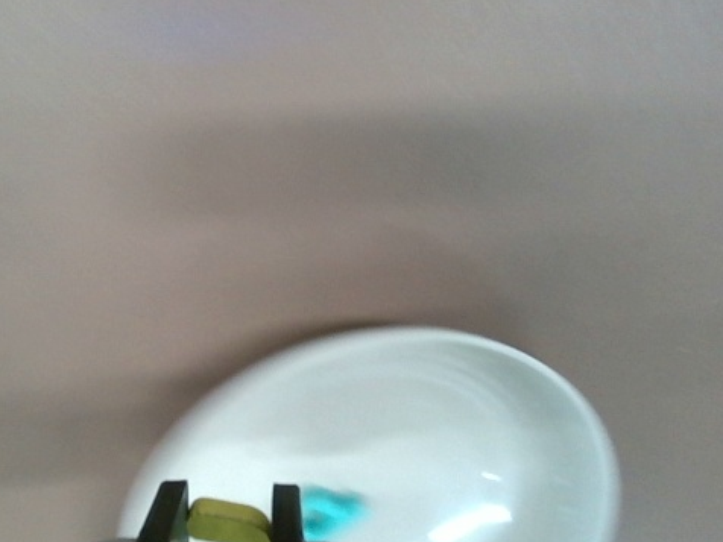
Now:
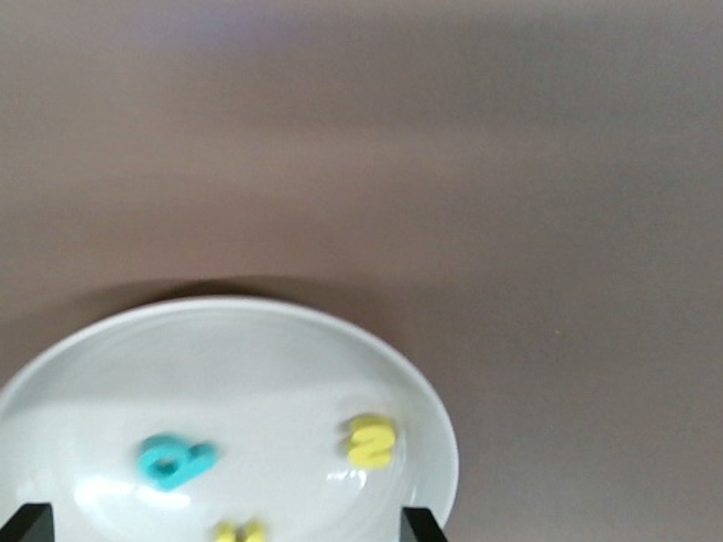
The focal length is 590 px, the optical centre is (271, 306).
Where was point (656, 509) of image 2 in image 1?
out of view
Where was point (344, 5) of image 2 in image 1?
[485, 35]
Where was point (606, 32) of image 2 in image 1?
[721, 50]
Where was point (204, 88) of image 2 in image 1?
[353, 118]
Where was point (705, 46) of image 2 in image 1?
out of view
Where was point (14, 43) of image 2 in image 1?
[174, 81]
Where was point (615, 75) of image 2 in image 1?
out of view
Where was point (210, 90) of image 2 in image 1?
[359, 119]
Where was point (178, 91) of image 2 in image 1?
[328, 122]
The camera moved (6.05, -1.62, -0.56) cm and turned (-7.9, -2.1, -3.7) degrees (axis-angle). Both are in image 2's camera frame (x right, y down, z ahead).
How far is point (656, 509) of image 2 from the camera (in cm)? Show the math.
Same point in image 1: out of view, so can't triangulate
Depth: about 30.1 cm
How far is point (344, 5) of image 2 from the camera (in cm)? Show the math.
Same point in image 1: (485, 35)
Lens distortion: small
With the camera's turn undone = (485, 35) rotated by (7.9, 2.1, 3.7) degrees = (549, -59)
Shift in x = 549 - 344 = 205 px
Pixels from centre = 549 - 271 = 278 px
Depth = (focal length * move right - pixels from centre * move ahead) / shift = (590 * 6.05 - 278 * (-0.56)) / 205 = (3569.5 - (-155.68)) / 205 = 3725.18 / 205 = 18.2 cm
